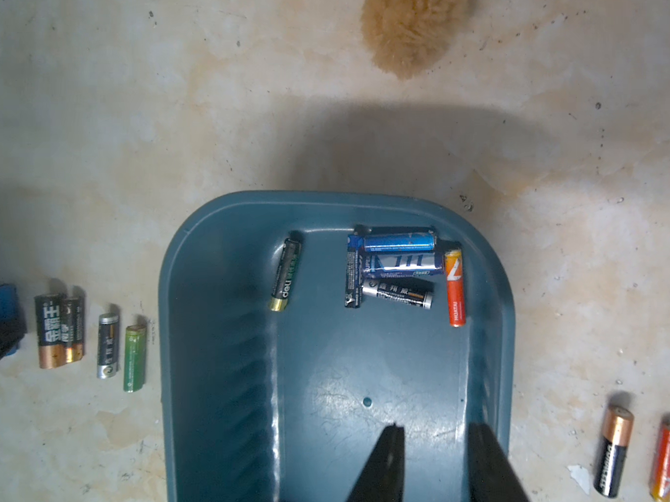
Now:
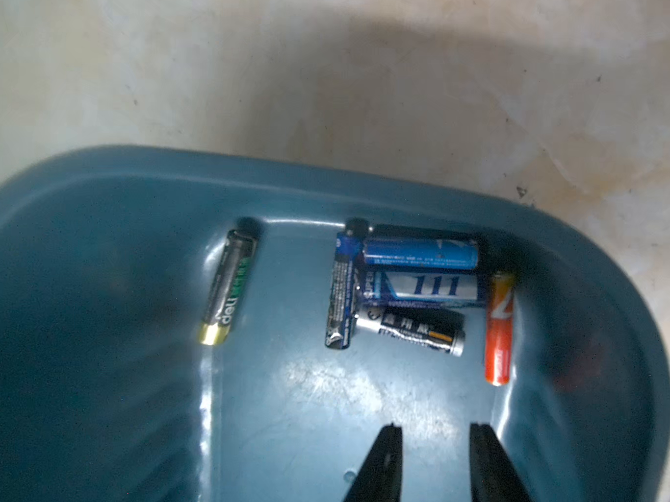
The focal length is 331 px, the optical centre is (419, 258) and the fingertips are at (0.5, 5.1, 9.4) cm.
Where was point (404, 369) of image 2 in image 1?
[395, 318]
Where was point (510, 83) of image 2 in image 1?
[448, 131]
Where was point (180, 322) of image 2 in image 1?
[258, 297]
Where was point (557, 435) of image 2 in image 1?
[494, 355]
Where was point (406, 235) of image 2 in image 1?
[389, 231]
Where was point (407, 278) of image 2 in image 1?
[391, 258]
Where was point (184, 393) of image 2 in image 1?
[261, 345]
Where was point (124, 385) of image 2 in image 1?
[230, 330]
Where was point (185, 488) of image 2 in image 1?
[262, 411]
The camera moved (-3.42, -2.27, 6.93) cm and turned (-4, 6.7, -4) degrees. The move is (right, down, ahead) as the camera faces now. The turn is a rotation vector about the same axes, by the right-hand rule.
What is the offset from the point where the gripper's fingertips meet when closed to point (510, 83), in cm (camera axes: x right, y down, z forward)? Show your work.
Same point in image 1: (448, 131)
Lens distortion: small
Without the rotation = (448, 131) rotated by (4, -6.7, 4) degrees = (419, 105)
Disparity in x = 419 − 510 = -91 px
Pixels from centre = 419 − 419 = 0 px
Depth = (focal length × move right − pixels from centre × move ahead) ÷ disparity = (331 × (-3.42) − 0 × 6.93) ÷ (-91) = (-1132.02 − 0) ÷ (-91) = -1132.02 ÷ (-91) = 12.4 cm
Right of the camera ≈ 3.4 cm
Down from the camera ≈ -6.1 cm
Offset = (right, down, depth) − fingertips = (3.4, -6.1, 12.4) − (0.5, 5.1, 9.4) = (2.9, -11.2, 3.0) cm
Is that point where the fingertips would close? no
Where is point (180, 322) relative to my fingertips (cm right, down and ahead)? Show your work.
Same point in image 1: (258, 297)
Lens distortion: small
Without the rotation = (258, 297) rotated by (4, -6.7, 4) degrees = (206, 262)
Disparity in y = 262 − 322 = -60 px
Pixels from centre = 262 − 258 = 4 px
Depth = (focal length × move down − pixels from centre × move ahead) ÷ disparity = (331 × (-2.27) − 4 × 6.93) ÷ (-60) = (-751.37 − 27.72) ÷ (-60) = -779.09 ÷ (-60) = 13.0 cm
Right of the camera ≈ -9.5 cm
Down from the camera ≈ 2.4 cm
Offset = (right, down, depth) − fingertips = (-9.5, 2.4, 13.0) − (0.5, 5.1, 9.4) = (-10.0, -2.7, 3.6) cm
Is that point where the fingertips would close? no
